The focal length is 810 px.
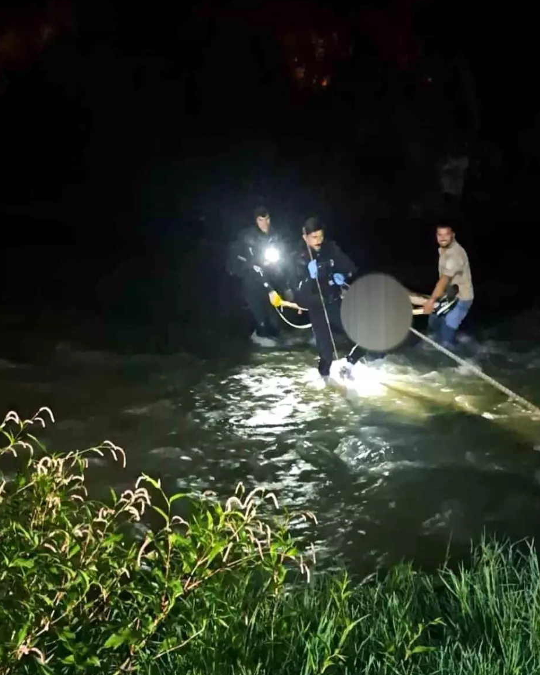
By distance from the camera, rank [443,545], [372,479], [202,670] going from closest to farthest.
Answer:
[202,670]
[443,545]
[372,479]

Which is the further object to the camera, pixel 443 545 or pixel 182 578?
pixel 443 545

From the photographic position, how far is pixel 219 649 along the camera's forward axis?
340cm

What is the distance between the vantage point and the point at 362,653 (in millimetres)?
3482

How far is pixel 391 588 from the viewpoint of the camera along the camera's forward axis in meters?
4.41

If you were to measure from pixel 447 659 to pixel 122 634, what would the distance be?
1437 millimetres

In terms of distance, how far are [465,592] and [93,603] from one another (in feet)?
6.18

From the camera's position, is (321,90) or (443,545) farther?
(321,90)

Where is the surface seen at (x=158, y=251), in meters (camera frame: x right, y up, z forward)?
(-2.80, 2.17, 20.41)

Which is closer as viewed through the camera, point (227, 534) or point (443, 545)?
point (227, 534)

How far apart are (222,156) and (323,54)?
667 cm

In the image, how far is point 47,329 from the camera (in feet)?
37.5

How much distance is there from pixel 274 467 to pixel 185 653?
3.43 meters

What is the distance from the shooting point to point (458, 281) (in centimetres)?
903

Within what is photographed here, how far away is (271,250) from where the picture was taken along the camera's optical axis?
32.5 ft

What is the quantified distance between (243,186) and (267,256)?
19.0 metres

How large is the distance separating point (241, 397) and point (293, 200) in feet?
67.1

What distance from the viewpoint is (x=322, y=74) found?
31.9 meters

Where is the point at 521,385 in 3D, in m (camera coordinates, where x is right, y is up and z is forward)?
(2.83, -0.54, 9.05)

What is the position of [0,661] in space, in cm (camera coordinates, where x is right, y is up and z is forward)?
(-98, -118, 299)

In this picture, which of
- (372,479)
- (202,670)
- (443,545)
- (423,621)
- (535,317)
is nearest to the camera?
(202,670)

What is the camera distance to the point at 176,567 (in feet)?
11.2

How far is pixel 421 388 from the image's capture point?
350 inches
